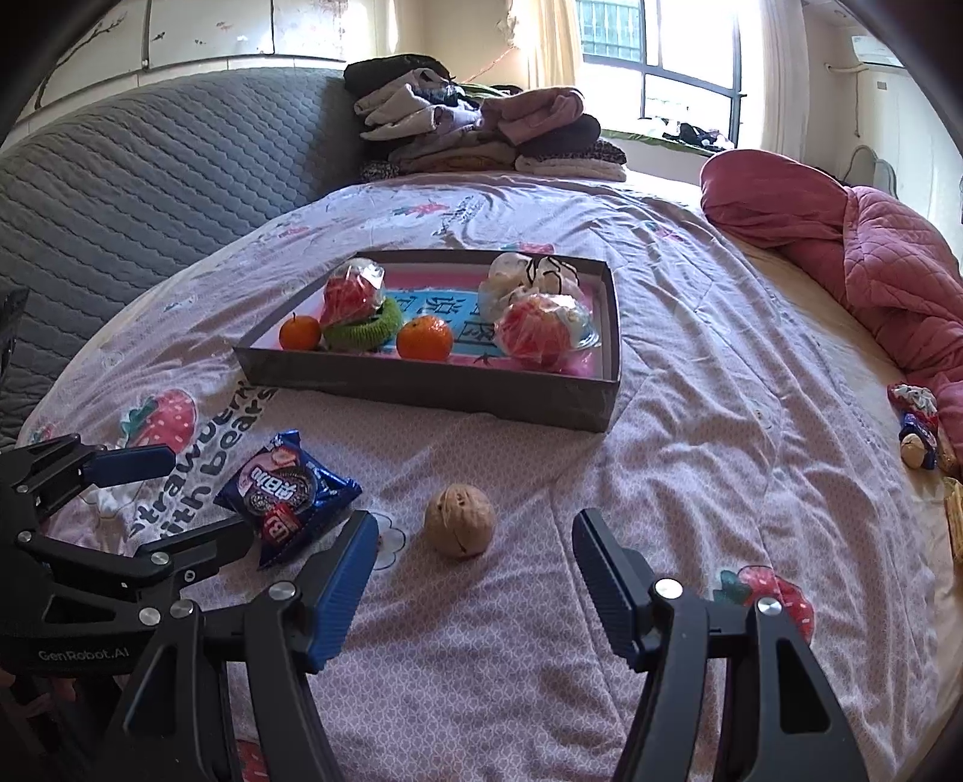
the walnut near (461, 521) how wide
Use cm. Round it. Just the number. 3
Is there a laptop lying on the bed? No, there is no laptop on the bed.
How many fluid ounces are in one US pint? There are 16 US fluid ounces in one US pint.
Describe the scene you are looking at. You are looking across a bed with a pale, strawberry-patterned sheet, where a shallow box holds fruit and plastic-wrapped items. Black gripper fingers with blue pads reach in from the near edge, close to a walnut and a blue snack packet. Behind them are a stack of folded clothes or fabric, a bunched pink quilt and a bright window.
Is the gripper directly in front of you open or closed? The gripper is open, with its two blue-padded fingers spread apart.
